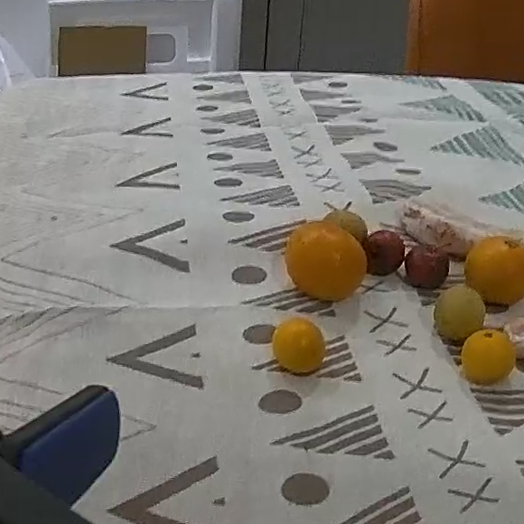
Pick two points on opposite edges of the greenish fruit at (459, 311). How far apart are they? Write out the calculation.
Physical size ≈ 2.7 cm
Endpoints: (435, 331), (479, 296)
Size in the image = sqrt((479 - 435)^2 + (331 - 296)^2) = 56 px
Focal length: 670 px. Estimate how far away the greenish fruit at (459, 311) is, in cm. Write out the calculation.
Distance = focal length * physical size / size in the image = 670 * 2.7 / 56 = 32.3 cm
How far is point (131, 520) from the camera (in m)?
0.22
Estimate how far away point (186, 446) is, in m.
0.25
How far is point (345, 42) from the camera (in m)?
1.83
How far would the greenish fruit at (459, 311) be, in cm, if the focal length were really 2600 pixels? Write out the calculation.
Distance = focal length * physical size / size in the image = 2600 * 2.7 / 56 = 125.4 cm
